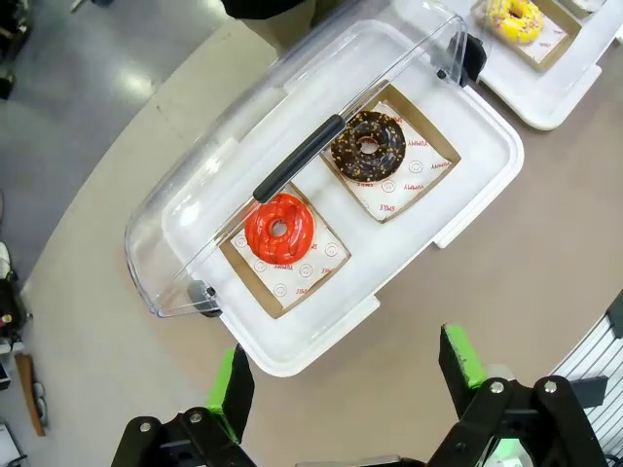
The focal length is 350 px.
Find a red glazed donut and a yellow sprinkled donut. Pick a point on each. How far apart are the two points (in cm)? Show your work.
Red glazed donut: at (286, 248), depth ≈ 43.7 cm
Yellow sprinkled donut: at (516, 18), depth ≈ 37.3 cm
Offset across the image ≈ 46.2 cm
Depth offset = 43.7 - 37.3 = 6.4 cm
Straight-line distance = √(offset across the image² + depth offset²) = √(46.2² + 6.4²) = 46.6 cm
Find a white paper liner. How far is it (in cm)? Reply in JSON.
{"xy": [288, 282], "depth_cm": 46.7}
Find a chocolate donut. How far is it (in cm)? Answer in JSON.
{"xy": [375, 128], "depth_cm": 42.2}
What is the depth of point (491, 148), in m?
0.403
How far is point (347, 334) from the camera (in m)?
0.453
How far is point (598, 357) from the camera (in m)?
0.479
